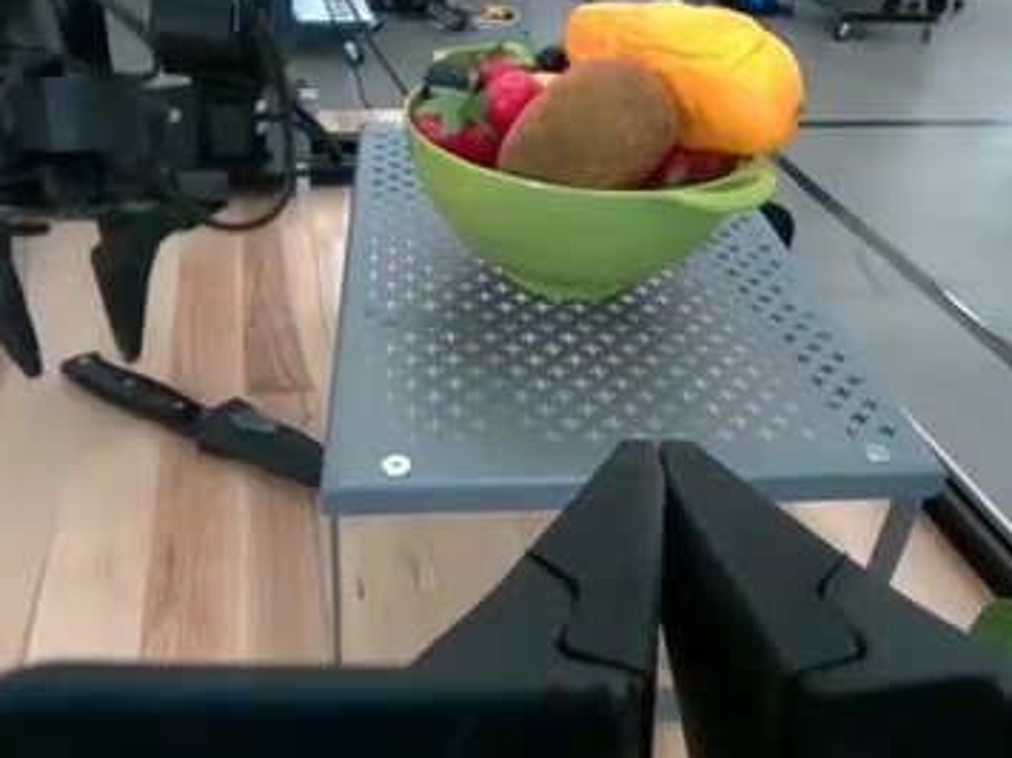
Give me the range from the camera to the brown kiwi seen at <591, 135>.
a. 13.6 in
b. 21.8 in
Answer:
a
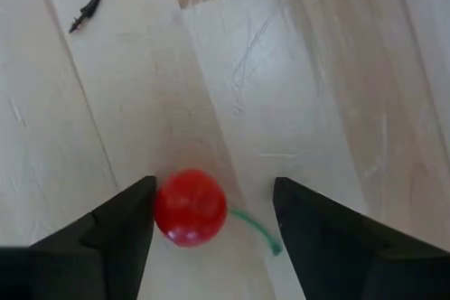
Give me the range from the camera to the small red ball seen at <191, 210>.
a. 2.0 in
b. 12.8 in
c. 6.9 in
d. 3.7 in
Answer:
d
